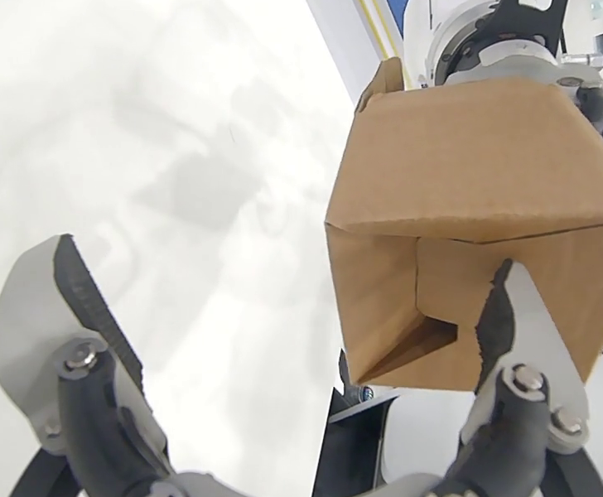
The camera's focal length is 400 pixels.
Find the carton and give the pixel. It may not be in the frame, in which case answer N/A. (468,233)
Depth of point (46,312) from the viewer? It's roughly 8.1 cm from the lens.
